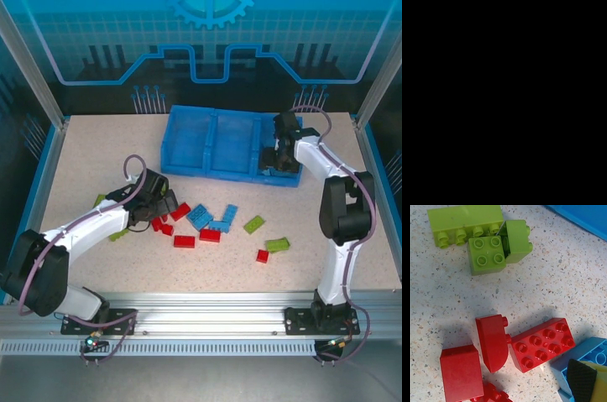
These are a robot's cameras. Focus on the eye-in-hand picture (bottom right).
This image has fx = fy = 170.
- What does the smooth-sided block at x=460, y=374 measure lengthwise? Measure in inches. A rough figure will do.
- 2 inches
- Next: the blue brick at x=588, y=355 or the smooth-sided block at x=460, y=374, which is closer to the camera?
- the smooth-sided block
